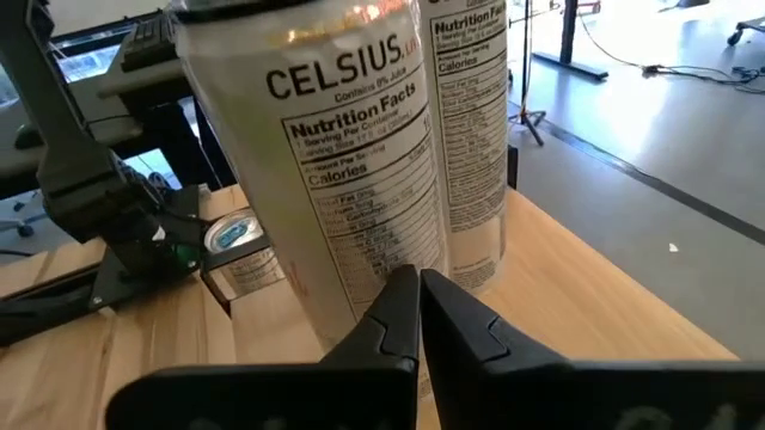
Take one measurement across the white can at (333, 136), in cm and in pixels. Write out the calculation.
Real size ≈ 5.5 cm
Endpoints: (240, 183), (425, 92)
Apparent size = √((425 − 240)² + (183 − 92)²) = 206 px
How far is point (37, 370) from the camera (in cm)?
40.3
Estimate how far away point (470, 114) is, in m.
0.140
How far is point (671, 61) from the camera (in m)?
2.643
